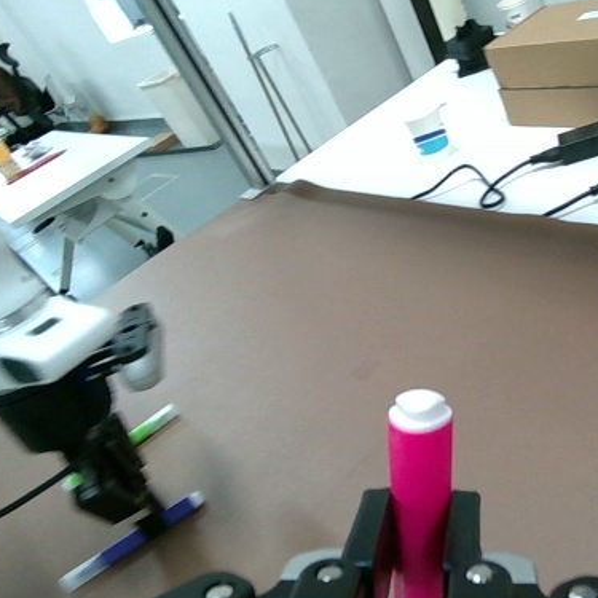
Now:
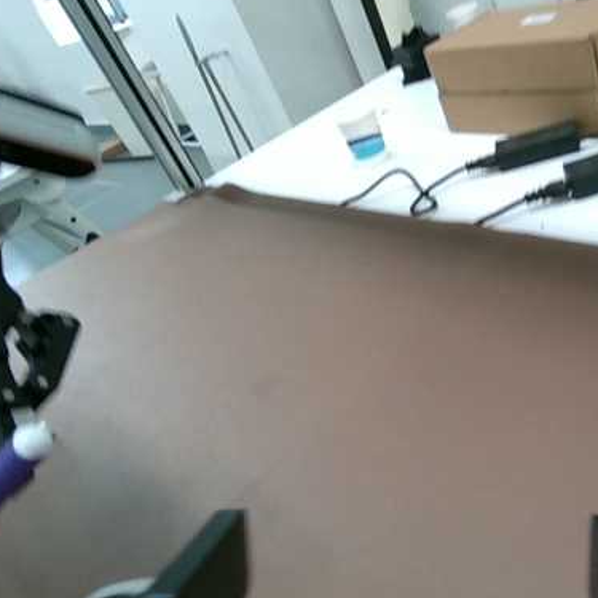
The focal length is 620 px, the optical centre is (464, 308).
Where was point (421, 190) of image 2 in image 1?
[489, 184]
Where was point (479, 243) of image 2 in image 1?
[549, 234]
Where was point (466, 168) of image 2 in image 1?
[530, 162]
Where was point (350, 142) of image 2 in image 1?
[416, 139]
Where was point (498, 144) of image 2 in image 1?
[560, 137]
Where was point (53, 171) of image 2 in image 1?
moved
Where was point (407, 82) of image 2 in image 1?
[462, 73]
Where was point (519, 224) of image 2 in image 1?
[585, 215]
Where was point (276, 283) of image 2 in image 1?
[360, 275]
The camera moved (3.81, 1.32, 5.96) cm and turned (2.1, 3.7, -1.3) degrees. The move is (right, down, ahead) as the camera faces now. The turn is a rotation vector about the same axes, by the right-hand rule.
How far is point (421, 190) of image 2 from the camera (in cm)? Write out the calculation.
In image 1: (489, 184)
Lens distortion: small
Corrected for the turn = (489, 184) rotated by (-2.1, -3.7, 1.3) degrees = (451, 208)
Shift in x = 451 - 421 = 30 px
Pixels from centre = 451 - 464 = -13 px
Depth = (focal length * move right - pixels from centre * move ahead) / shift = (620 * 3.81 - (-13) * 5.96) / 30 = (2362.2 - (-77.48)) / 30 = 2439.68 / 30 = 81.3 cm
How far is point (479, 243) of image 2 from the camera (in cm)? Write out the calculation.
In image 1: (549, 234)
Lens distortion: small
Corrected for the turn = (549, 234) rotated by (-2.1, -3.7, 1.3) degrees = (510, 259)
Shift in x = 510 - 479 = 31 px
Pixels from centre = 510 - 464 = 46 px
Depth = (focal length * move right - pixels from centre * move ahead) / shift = (620 * 3.81 - 46 * 5.96) / 31 = (2362.2 - 274.16) / 31 = 2088.04 / 31 = 67.4 cm
